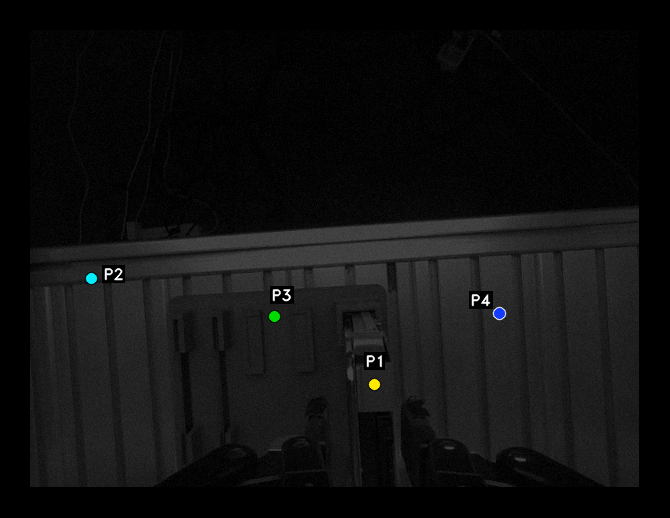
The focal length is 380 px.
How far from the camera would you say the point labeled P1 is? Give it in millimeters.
204
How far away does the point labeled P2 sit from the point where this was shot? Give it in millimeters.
368
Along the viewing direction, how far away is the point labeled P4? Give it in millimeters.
361
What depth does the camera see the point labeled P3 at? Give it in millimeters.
355
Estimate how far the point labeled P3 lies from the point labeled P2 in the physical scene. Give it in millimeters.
187
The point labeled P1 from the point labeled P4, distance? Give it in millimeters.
209
